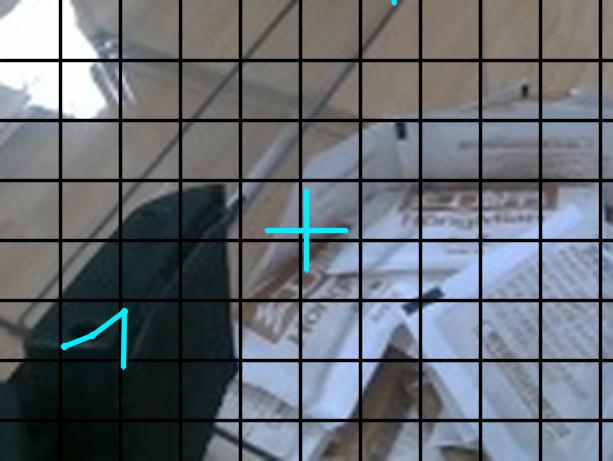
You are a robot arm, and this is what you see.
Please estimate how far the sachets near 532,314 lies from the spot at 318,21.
approximately 85 mm
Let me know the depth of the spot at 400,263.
approximately 210 mm
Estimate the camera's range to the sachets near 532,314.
approximately 182 mm
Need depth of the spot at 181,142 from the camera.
approximately 187 mm
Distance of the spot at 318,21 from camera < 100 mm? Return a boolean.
false
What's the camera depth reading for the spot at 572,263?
approximately 187 mm
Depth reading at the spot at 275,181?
approximately 174 mm
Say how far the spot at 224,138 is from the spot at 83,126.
approximately 176 mm
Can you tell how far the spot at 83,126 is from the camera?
approximately 348 mm
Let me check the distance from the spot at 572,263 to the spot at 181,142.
approximately 91 mm
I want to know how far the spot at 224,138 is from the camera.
approximately 188 mm
